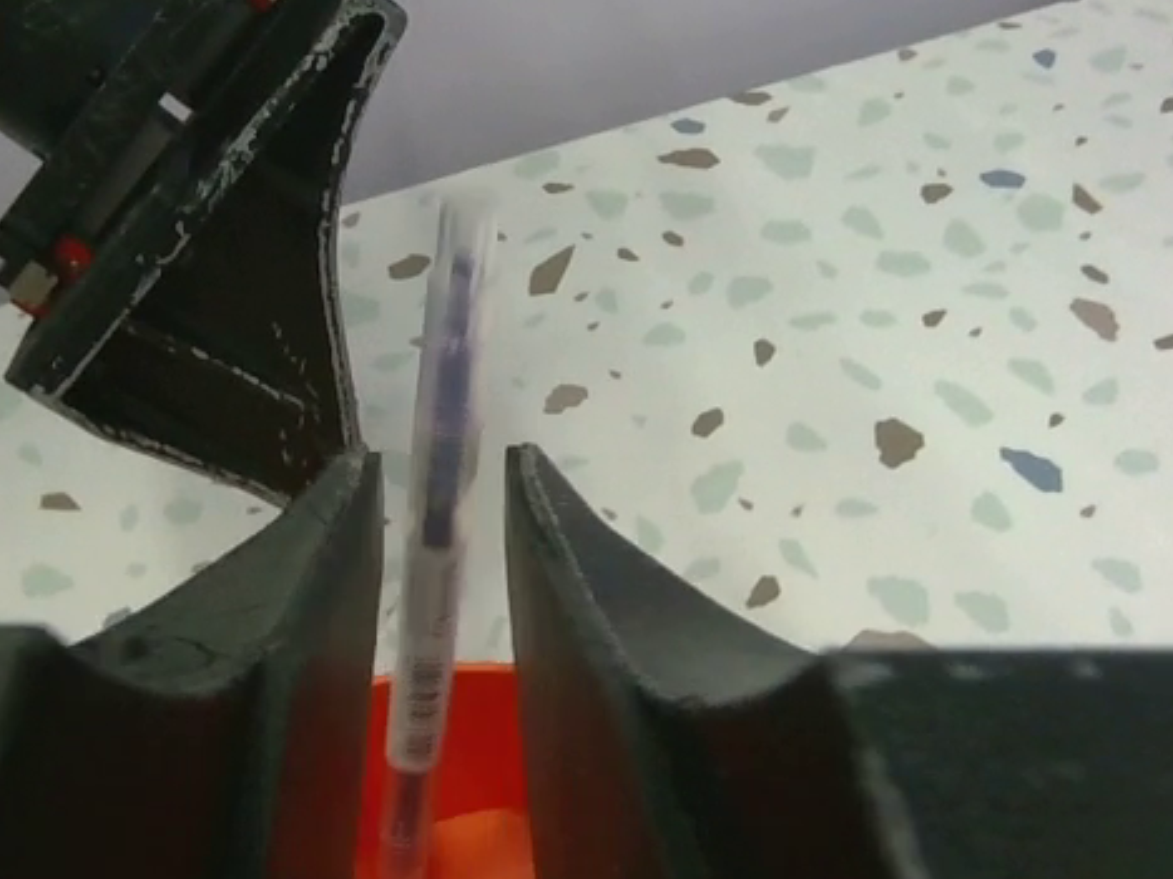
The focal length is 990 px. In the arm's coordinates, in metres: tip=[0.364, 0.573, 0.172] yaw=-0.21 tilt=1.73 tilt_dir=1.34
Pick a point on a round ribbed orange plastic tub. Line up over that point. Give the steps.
Round ribbed orange plastic tub: at (481, 872)
Where the gripper would land: (494, 669)
Gap right in the image ~ -0.013 m
Gap up in the image ~ -0.013 m
Image right, in the arm's axes = (cos(yaw), sin(yaw)) = (cos(-0.21), sin(-0.21)) = (0.978, -0.208)
Image up, in the arm's axes = (-sin(yaw), cos(yaw)) = (0.208, 0.978)
Move = gap right * image right + gap up * image up = -0.013 * (0.978, -0.208) + (-0.013) * (0.208, 0.978) = (-0.015, -0.010) m
New position = tip + move = (0.364, 0.573) + (-0.015, -0.010) = (0.349, 0.563) m
Length of the move = sqrt((-0.015)**2 + (-0.010)**2) = 0.018 m
Lined up before moving (within 0.02 m)? 0.018 < 0.02, so yes
